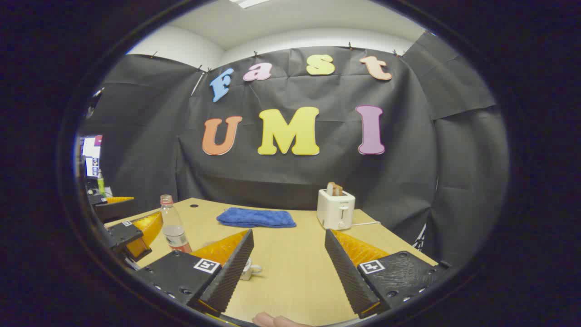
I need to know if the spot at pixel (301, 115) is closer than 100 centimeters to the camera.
yes
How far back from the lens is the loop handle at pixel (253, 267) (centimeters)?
25.0 centimeters
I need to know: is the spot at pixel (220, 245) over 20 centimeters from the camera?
no
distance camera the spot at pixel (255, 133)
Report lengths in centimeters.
85.1 centimeters
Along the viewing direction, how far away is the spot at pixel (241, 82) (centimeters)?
93.5 centimeters
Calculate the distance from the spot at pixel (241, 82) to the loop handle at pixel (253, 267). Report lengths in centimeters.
126.5 centimeters
